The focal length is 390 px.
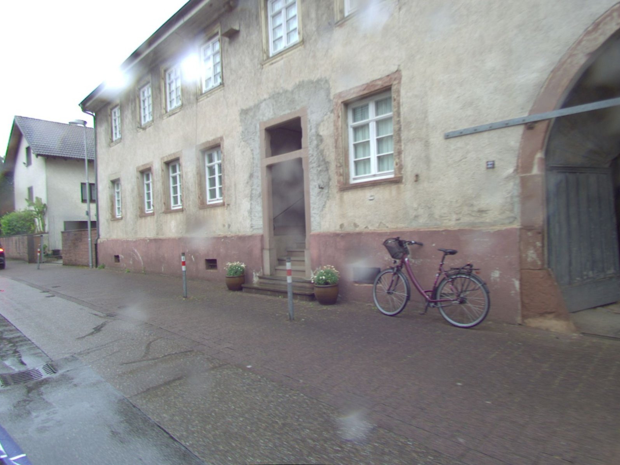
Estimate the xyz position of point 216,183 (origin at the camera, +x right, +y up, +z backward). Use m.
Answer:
(-2.67, 1.35, -10.92)

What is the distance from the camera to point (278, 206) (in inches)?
366

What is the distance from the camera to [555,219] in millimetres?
5146

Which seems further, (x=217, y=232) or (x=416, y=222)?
(x=217, y=232)

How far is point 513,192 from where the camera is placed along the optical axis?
5145 millimetres

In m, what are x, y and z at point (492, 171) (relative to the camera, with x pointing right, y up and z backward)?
(2.45, 0.80, -5.32)

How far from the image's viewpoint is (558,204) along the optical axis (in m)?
5.23

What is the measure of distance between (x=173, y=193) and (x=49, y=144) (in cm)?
1844

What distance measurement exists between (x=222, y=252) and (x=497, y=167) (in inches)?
258

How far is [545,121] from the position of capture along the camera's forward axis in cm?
492

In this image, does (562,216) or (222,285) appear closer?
(562,216)

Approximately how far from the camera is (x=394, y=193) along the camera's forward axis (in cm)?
631

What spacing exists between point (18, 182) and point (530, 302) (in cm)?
3391

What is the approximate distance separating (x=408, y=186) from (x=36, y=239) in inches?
951

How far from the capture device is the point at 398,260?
5.91 meters

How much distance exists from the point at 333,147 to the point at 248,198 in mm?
2692

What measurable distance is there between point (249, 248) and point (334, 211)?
2623 millimetres

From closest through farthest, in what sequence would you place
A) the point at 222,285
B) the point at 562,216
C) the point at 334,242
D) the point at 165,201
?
the point at 562,216
the point at 334,242
the point at 222,285
the point at 165,201

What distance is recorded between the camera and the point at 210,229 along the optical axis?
1011cm

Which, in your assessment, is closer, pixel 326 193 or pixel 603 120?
pixel 603 120

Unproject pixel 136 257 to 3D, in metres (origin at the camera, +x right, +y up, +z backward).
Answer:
(-6.16, -0.85, -13.44)

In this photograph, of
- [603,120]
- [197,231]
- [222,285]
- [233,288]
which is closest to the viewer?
[603,120]

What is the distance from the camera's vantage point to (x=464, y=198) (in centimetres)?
559
